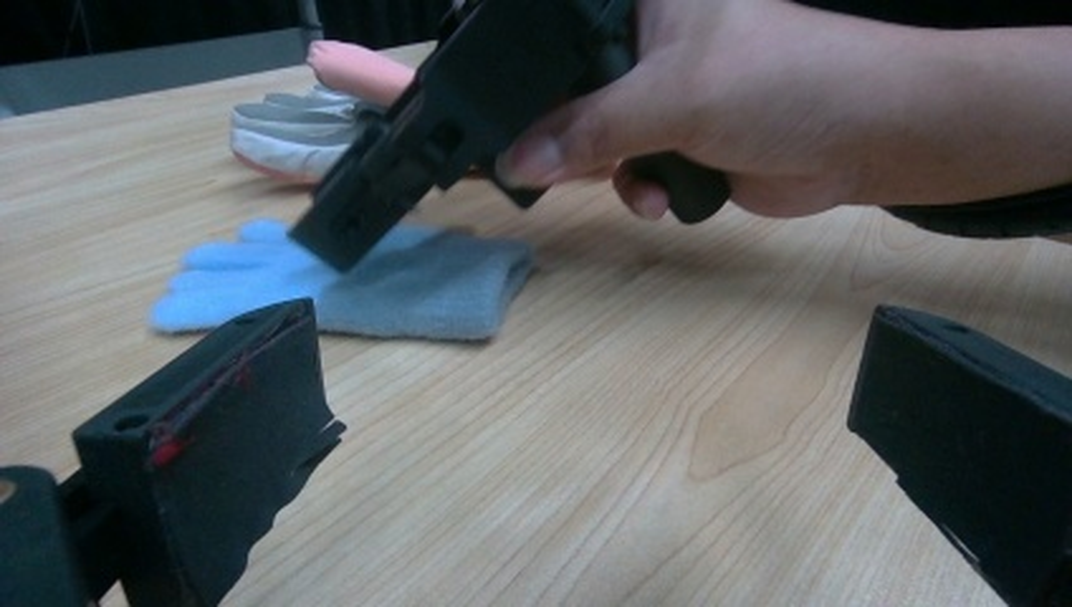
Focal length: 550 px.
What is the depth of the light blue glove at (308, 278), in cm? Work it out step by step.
True size ~ 13.4 cm
Endpoints: (176, 275), (522, 284)
Size in pixels = sqrt((522 - 176)**2 + (284 - 275)**2) = 346 px
Depth = focal length * true size / size in pixels = 550 * 13.4 / 346 = 21.3 cm
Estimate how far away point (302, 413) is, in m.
0.08
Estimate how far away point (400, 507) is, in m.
0.14
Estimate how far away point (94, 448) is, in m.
0.06
